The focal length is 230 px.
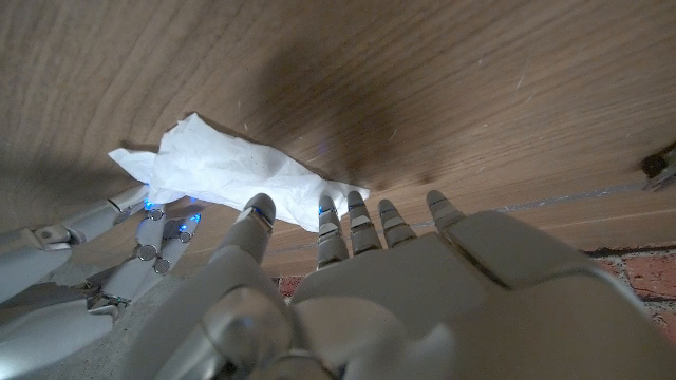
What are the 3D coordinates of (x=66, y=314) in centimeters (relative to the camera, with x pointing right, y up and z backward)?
(-18.8, -7.6, -16.6)

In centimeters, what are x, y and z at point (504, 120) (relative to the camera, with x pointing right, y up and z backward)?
(10.4, 4.2, -14.3)

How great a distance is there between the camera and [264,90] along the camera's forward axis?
0.415 ft

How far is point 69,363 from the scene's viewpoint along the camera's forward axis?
581 millimetres

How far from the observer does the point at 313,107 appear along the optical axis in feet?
0.445

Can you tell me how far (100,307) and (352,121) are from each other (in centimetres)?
23.0

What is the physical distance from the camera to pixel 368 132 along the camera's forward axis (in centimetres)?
15.4

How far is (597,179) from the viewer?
7.89 inches

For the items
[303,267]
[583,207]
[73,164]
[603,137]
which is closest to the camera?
[603,137]

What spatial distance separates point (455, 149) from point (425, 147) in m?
0.023

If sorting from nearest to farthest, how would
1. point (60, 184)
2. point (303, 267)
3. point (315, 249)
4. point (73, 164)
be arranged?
point (73, 164)
point (60, 184)
point (315, 249)
point (303, 267)

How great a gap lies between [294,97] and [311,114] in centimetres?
1.4

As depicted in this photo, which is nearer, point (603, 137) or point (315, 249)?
point (603, 137)

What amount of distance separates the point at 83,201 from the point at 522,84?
0.402 m

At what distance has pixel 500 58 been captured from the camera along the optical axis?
109 mm

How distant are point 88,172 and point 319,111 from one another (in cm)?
21.9

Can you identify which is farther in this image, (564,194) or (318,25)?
(564,194)

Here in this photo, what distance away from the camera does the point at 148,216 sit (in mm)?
216

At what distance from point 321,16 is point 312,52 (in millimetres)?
15

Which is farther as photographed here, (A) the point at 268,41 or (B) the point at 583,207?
(B) the point at 583,207

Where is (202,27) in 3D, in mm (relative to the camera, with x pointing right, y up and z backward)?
(-55, 66, -99)

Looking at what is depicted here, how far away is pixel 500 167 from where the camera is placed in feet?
0.614

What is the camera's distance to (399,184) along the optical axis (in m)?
0.213
